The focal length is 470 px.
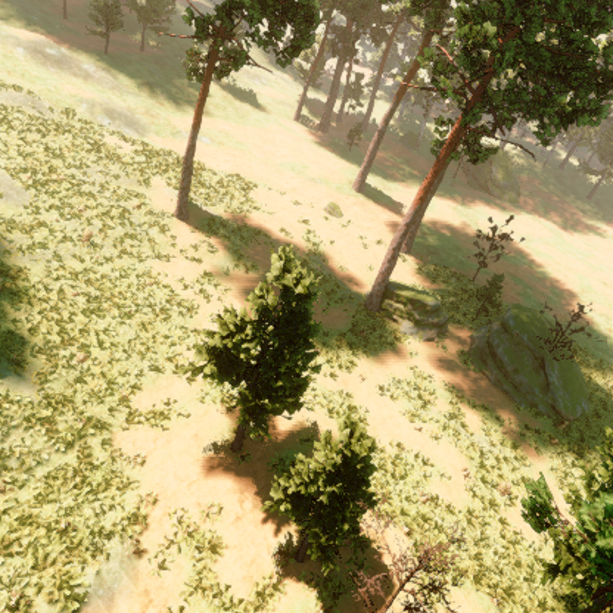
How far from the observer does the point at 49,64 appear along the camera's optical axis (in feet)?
120

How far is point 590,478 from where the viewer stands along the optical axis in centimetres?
1528

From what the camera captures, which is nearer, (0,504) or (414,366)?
(0,504)

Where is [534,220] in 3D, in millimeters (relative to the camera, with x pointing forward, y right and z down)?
(53754, 27133, -10396)

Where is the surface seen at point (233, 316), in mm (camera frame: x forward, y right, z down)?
(15680, -2333, 210)

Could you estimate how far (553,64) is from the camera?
1929 cm

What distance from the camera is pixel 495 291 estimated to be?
32.1 metres

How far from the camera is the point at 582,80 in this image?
19165 millimetres

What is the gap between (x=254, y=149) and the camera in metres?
43.2

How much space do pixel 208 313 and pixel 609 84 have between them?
22419 mm

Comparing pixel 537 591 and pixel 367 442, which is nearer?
pixel 367 442

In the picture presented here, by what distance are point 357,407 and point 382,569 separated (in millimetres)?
7947

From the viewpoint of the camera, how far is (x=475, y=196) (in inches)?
2154

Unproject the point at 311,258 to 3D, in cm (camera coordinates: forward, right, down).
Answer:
(3285, 43, -352)

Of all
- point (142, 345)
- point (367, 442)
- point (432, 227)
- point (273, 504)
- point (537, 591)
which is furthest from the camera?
point (432, 227)

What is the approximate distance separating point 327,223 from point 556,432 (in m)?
21.7

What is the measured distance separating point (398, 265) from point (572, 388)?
1453cm

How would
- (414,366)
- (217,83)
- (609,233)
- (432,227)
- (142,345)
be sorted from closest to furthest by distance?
(142,345)
(414,366)
(432,227)
(217,83)
(609,233)

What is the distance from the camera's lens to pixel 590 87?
62.0 ft

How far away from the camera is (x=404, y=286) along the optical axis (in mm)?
30372

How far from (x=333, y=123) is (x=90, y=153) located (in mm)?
38316

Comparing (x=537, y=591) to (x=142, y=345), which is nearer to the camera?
(x=537, y=591)

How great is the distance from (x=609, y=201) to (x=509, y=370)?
5214 cm
